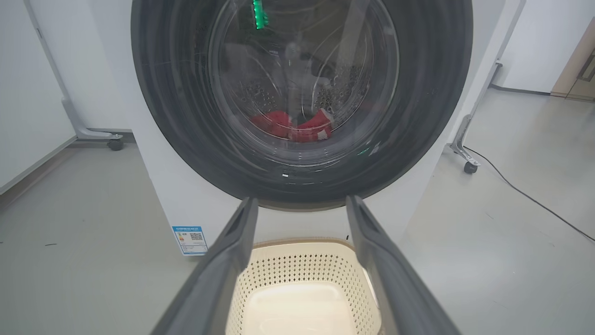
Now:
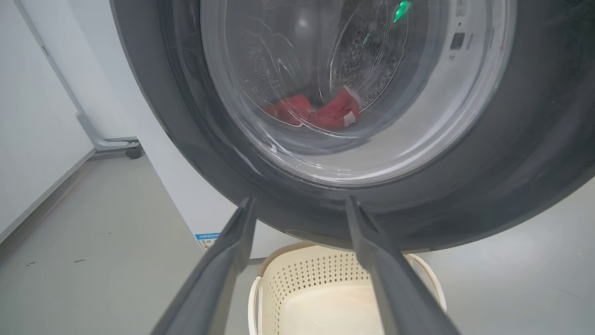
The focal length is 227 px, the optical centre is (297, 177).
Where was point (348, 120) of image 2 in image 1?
[321, 136]
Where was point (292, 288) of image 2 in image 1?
[258, 284]
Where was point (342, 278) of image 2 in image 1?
[305, 277]
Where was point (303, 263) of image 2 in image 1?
[270, 260]
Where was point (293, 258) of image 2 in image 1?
[262, 255]
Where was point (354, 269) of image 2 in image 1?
[321, 269]
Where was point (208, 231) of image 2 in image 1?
[186, 224]
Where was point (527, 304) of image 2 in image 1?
[468, 314]
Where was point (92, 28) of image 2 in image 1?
[108, 36]
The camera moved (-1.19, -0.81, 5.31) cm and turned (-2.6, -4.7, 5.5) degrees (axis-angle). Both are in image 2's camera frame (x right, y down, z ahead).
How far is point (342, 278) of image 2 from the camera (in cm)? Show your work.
Same point in image 1: (305, 277)
Lens distortion: small
Corrected for the turn = (305, 277) rotated by (2.6, 4.7, -5.5) degrees = (332, 264)
Parallax in y = 264 - 278 = -14 px
Pixels from centre = 264 - 177 = 87 px
Depth = (focal length * move down - pixels from centre * move ahead) / parallax = (227 * (-0.81) - 87 * 5.31) / (-14) = (-183.87 - 461.97) / (-14) = -645.84 / (-14) = 46.1 cm
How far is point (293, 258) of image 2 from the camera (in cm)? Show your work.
Same point in image 1: (262, 255)
Lens distortion: small
Corrected for the turn = (262, 255) rotated by (2.6, 4.7, -5.5) degrees = (288, 245)
Parallax in y = 245 - 258 = -13 px
Pixels from centre = 245 - 177 = 68 px
Depth = (focal length * move down - pixels from centre * move ahead) / parallax = (227 * (-0.81) - 68 * 5.31) / (-13) = (-183.87 - 361.08) / (-13) = -544.95 / (-13) = 41.9 cm
